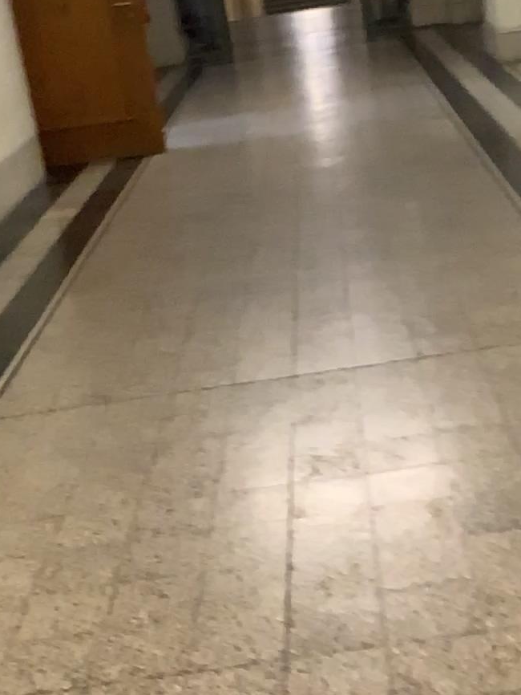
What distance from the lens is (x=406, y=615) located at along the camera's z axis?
8.74ft

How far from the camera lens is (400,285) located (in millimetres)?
4824

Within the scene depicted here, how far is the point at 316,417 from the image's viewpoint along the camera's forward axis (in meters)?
3.76

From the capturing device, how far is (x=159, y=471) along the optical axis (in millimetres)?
3570

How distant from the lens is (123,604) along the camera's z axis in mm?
2902

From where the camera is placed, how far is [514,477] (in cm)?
318

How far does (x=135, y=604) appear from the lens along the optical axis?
289 cm
